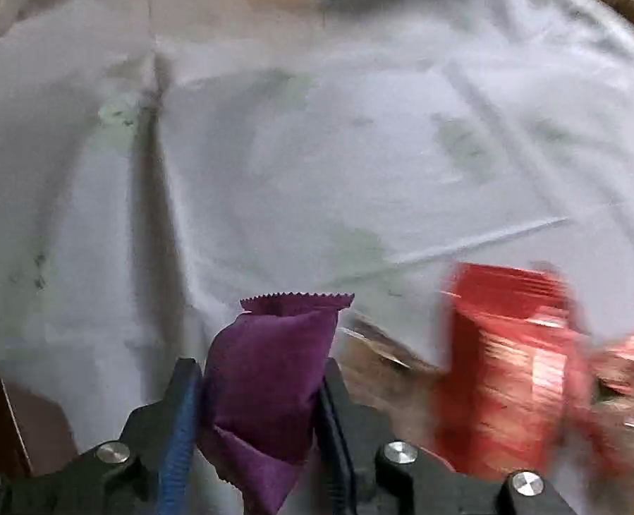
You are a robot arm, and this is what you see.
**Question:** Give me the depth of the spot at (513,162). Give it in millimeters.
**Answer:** ~290 mm

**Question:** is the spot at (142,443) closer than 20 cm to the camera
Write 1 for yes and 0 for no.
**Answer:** 1

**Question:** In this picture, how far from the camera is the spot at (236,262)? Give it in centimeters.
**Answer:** ~22.0 cm

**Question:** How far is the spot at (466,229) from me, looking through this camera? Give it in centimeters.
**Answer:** ~25.3 cm

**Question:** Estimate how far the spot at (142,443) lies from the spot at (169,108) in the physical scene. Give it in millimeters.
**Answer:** ~254 mm

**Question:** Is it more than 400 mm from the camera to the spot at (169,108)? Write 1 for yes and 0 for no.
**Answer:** 0

